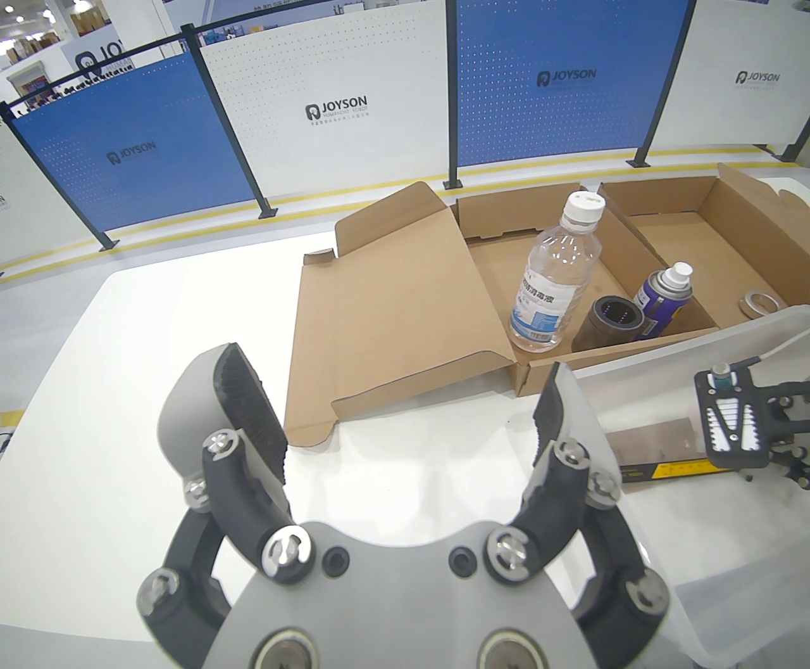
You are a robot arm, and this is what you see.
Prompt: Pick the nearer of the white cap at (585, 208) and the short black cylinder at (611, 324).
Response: the white cap

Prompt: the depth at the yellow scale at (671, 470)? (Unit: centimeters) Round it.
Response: roughly 27 cm

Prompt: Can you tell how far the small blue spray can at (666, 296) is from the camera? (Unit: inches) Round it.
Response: roughly 11 in

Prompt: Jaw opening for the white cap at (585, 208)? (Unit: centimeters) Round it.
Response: roughly 3 cm

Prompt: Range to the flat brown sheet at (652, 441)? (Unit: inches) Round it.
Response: roughly 12 in

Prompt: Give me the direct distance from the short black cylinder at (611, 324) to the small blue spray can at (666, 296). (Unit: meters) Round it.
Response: roughly 0.06 m

